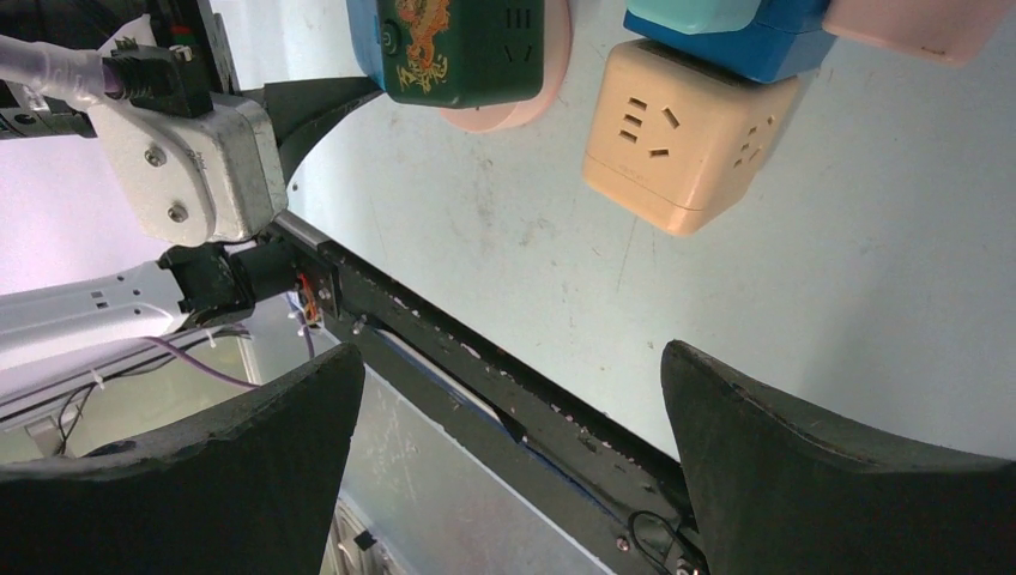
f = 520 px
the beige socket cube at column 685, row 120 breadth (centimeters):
7.1
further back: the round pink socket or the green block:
round pink socket
